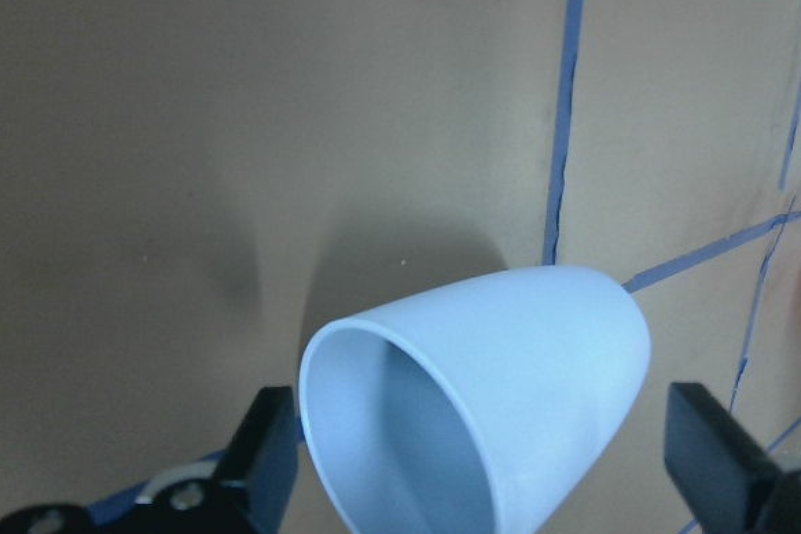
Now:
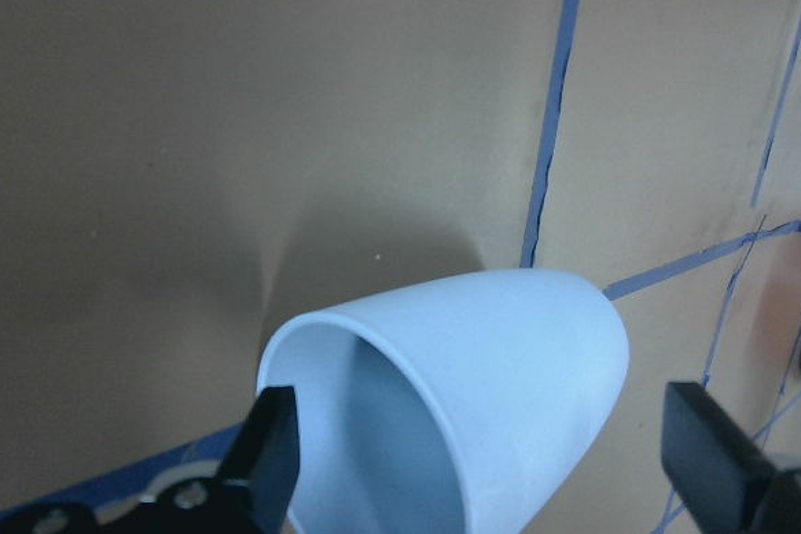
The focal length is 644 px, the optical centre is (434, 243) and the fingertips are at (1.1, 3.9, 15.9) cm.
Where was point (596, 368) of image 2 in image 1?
[616, 361]
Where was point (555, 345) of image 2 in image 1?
[573, 339]
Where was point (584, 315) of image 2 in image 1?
[602, 308]
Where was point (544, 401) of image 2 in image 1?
[563, 393]
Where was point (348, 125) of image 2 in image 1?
[365, 140]
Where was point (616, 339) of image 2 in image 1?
[636, 331]
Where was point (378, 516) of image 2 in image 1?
[418, 504]
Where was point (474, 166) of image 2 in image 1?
[490, 171]
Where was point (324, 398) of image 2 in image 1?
[361, 399]
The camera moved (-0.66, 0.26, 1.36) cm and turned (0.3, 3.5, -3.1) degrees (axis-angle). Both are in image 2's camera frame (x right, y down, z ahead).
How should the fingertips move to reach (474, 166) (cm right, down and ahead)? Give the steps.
Match in image 1: (490, 171)
Lens distortion: small
With the camera's turn undone = (490, 171) rotated by (-0.3, -3.5, 3.1) degrees = (454, 177)
Disparity in x = 454 - 474 = -20 px
Pixels from centre = 454 - 434 = 20 px
Depth = (focal length · move right - pixels from centre · move ahead) / disparity = (644 · (-0.66) - 20 · 1.36) / (-20) = (-425.04 - 27.2) / (-20) = -452.24 / (-20) = 22.6 cm
Right of the camera = (x - centre x) · depth / focal length = (474 - 434) · 22.6 / 644 = 1.4 cm
Down from the camera = (y - centre y) · depth / focal length = (166 - 243) · 22.6 / 644 = -2.7 cm
From the fingertips = (right, down, depth) - fingertips = (1.4, -2.7, 22.6) - (1.1, 3.9, 15.9) = (0.3, -6.6, 6.7) cm
Between the fingers? no
